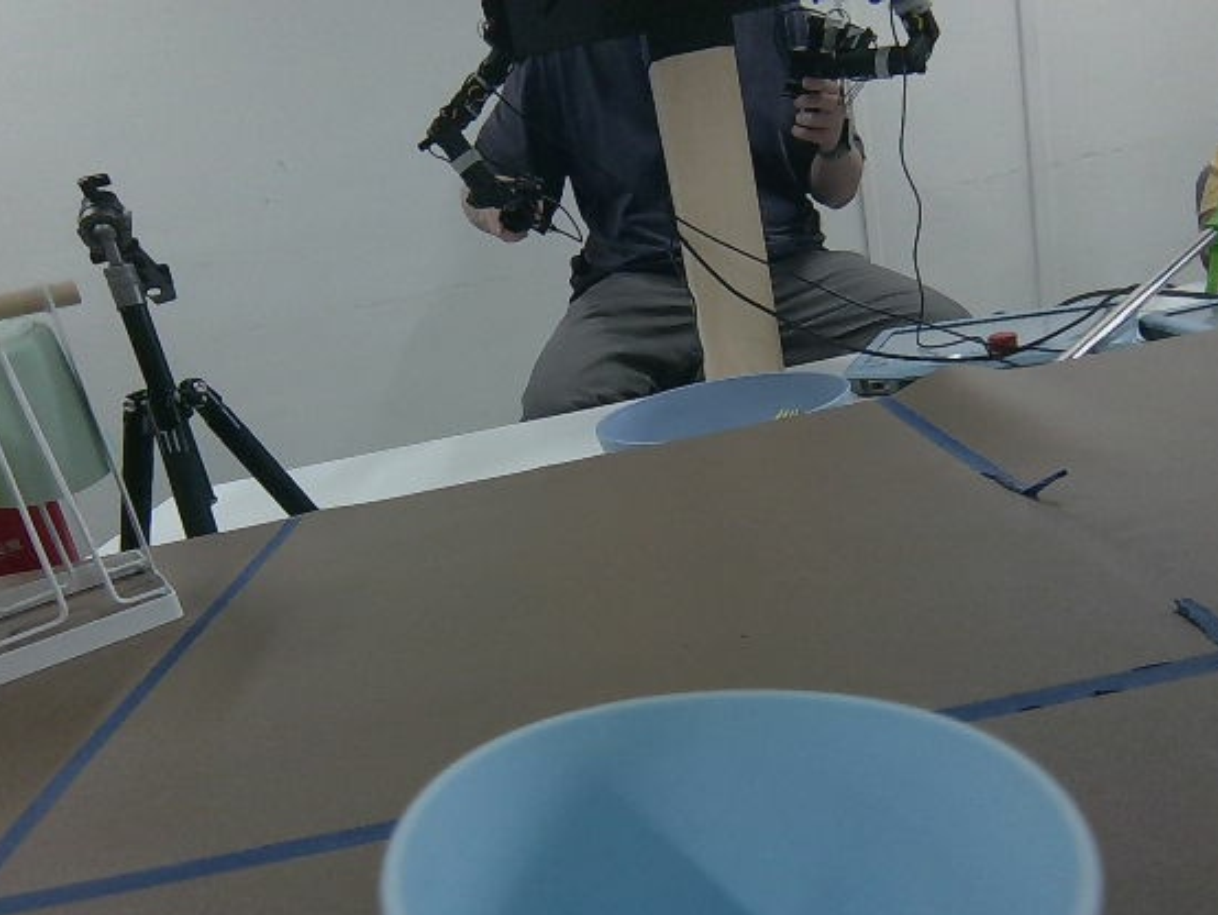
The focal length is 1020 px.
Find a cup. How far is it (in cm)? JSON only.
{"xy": [737, 869], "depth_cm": 16.4}
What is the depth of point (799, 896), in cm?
16.3
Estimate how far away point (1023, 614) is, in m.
0.358
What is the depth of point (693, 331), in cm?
152.3
